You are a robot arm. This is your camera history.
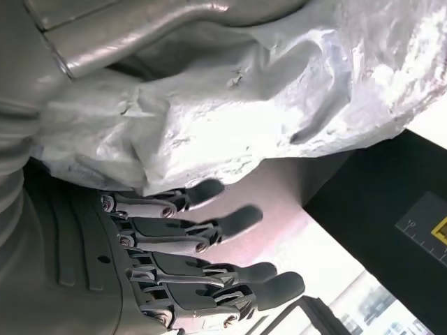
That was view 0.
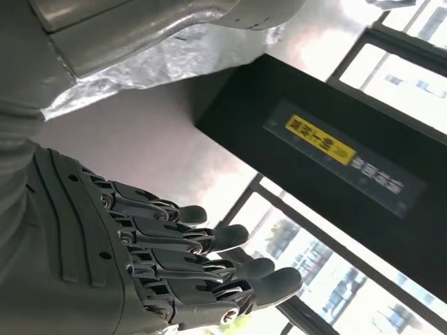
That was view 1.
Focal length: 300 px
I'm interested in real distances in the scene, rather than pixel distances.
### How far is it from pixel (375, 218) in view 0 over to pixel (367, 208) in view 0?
about 1.4 centimeters

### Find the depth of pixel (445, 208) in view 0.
about 27.4 centimeters

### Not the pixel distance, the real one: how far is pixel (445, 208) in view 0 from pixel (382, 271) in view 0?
about 8.4 centimeters

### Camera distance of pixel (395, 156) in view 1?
about 33.7 centimeters

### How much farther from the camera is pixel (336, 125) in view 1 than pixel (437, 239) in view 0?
9.9 centimeters

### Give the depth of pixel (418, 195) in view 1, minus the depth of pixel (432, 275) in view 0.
5.8 centimeters

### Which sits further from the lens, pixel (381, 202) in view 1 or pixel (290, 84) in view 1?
pixel (290, 84) in view 1

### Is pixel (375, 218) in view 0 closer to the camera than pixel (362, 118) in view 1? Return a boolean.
true

